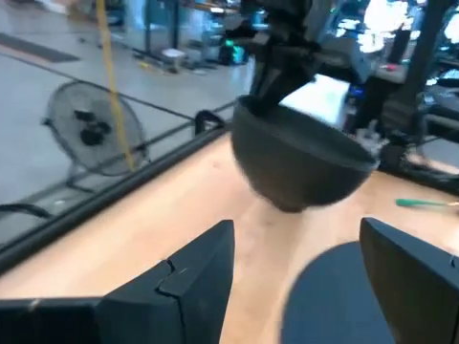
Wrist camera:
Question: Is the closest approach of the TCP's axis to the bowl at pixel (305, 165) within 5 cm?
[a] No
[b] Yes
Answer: [b] Yes

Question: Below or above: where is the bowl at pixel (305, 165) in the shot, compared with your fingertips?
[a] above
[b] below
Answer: [a] above

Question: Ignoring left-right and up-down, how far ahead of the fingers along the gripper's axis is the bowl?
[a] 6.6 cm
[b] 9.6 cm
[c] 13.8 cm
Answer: [c] 13.8 cm

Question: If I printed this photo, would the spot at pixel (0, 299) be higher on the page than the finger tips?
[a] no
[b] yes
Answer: [a] no

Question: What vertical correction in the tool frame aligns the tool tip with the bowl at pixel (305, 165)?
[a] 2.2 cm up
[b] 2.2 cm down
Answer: [b] 2.2 cm down

